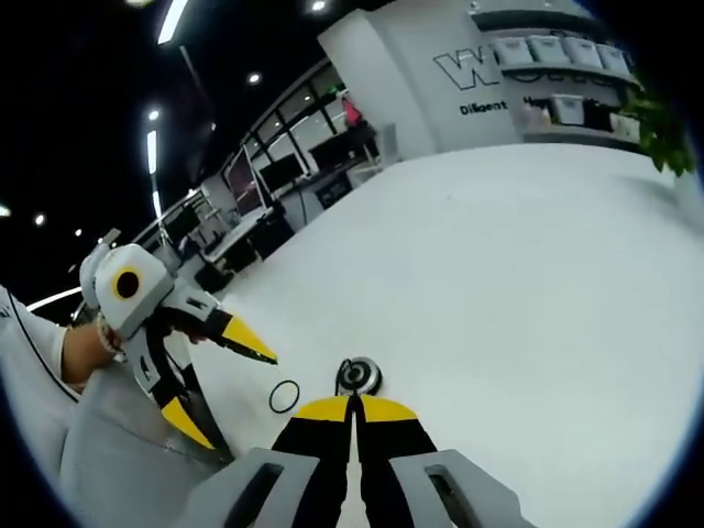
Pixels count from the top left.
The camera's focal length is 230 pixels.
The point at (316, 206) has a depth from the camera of 2.15 m.
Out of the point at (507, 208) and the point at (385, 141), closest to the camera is the point at (507, 208).
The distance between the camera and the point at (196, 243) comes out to 3.00 m.
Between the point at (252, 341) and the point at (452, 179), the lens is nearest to the point at (252, 341).
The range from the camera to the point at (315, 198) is 2.13 m.
